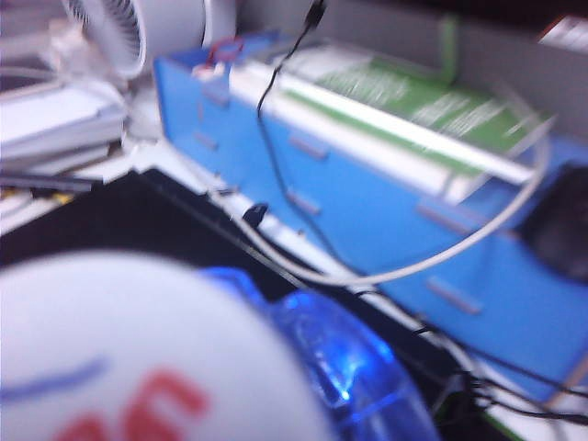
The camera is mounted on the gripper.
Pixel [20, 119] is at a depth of 0.521 m.
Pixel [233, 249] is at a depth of 0.359 m.
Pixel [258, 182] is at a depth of 0.421 m.
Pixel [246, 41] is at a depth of 0.516 m.
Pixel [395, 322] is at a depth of 0.315 m.
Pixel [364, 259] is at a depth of 0.354 m.
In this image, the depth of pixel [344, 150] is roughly 0.330 m.
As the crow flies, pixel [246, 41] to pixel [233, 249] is 0.291 m.
